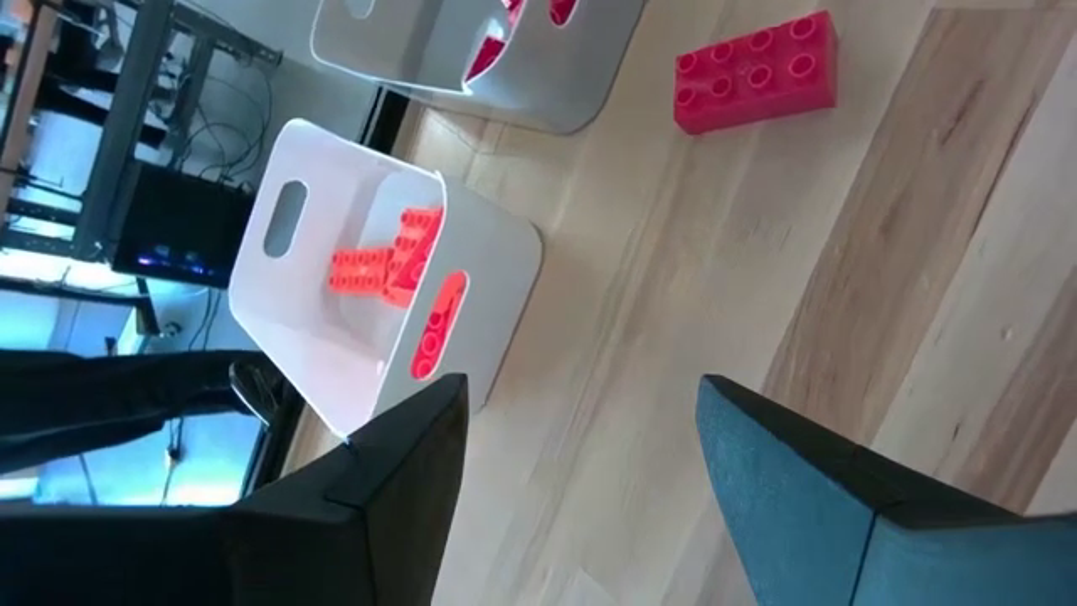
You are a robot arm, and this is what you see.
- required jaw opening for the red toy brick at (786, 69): 35 mm
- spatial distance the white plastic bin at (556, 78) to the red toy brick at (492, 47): 79 mm
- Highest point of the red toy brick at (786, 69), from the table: 23 mm
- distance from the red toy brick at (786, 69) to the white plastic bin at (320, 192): 306 mm
